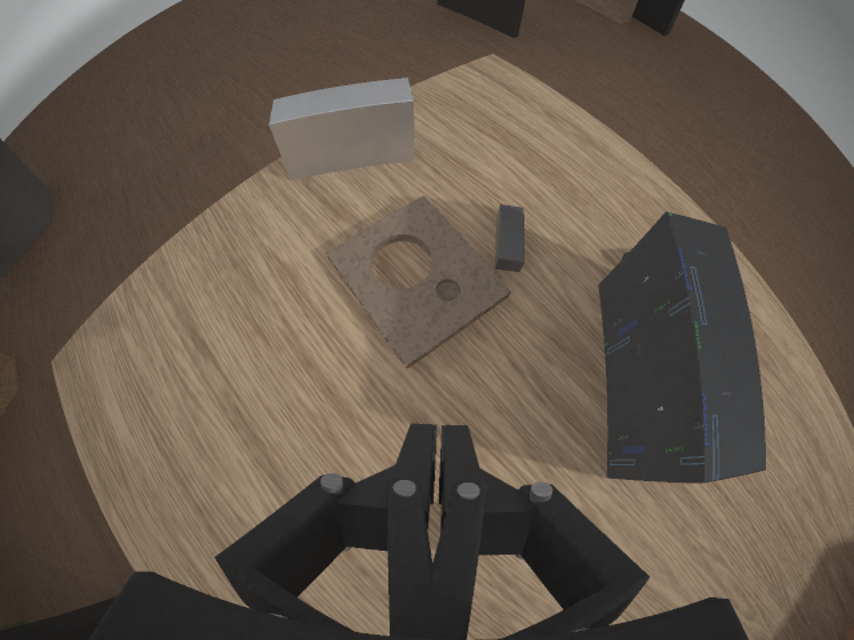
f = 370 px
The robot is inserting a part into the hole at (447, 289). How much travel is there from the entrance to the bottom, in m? 0.006 metres.
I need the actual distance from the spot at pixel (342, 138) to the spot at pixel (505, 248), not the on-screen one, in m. 0.165 metres.
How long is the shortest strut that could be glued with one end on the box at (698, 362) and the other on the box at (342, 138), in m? 0.200 metres.
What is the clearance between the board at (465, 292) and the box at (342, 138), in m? 0.051 metres.
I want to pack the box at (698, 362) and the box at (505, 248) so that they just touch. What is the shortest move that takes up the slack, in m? 0.069 metres.
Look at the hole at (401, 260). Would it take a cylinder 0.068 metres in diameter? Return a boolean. False
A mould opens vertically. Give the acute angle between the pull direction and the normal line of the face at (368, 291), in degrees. 0 degrees.
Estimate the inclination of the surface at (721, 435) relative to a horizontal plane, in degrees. 0 degrees.
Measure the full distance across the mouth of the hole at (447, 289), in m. 0.018 metres.
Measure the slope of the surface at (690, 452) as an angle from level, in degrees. 90 degrees.
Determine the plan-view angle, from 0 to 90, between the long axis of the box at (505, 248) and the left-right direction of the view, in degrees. 83 degrees.
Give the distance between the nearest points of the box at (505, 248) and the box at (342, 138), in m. 0.095 metres.
